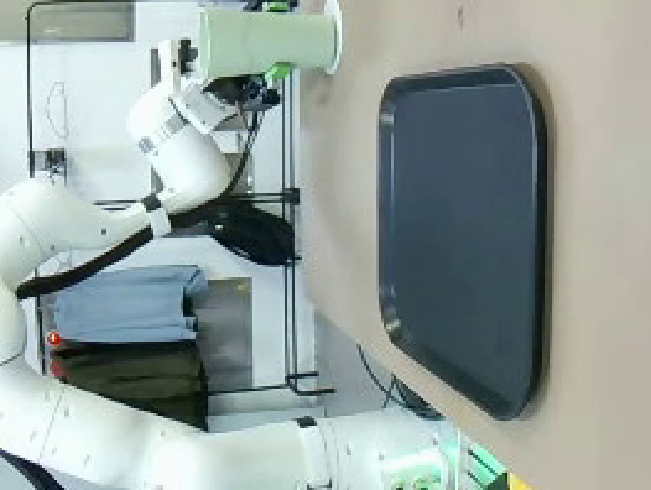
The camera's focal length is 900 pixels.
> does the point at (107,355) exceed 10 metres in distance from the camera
nope
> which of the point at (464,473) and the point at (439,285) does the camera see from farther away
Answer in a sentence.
The point at (464,473) sits farther back.
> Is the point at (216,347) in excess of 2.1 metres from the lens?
yep
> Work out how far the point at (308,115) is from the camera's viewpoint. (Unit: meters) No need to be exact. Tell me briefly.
Maybe 1.2 metres.
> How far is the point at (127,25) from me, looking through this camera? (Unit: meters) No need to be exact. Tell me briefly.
Roughly 4.3 metres.
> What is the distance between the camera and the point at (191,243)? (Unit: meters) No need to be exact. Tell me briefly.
About 4.6 metres.
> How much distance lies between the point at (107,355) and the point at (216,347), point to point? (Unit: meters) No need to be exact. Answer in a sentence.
It's about 0.6 metres.
